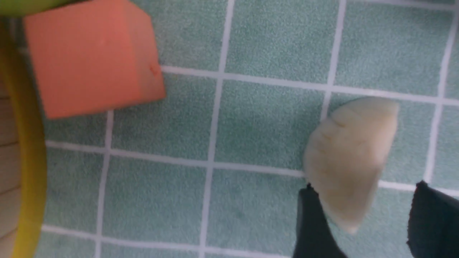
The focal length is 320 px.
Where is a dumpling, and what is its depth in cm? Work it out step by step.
Location: (351, 139)
Edge pixels: (307, 145), (382, 170)
Span in pixels = sqrt((382 - 307)^2 + (170 - 145)^2) = 79 px
True span ≈ 3.3 cm
Depth = focal length * true span / span in pixels = 320 * 3.3 / 79 = 13.4 cm
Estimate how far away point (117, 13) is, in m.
0.12
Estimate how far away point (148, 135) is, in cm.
15.6
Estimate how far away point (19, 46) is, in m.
0.15
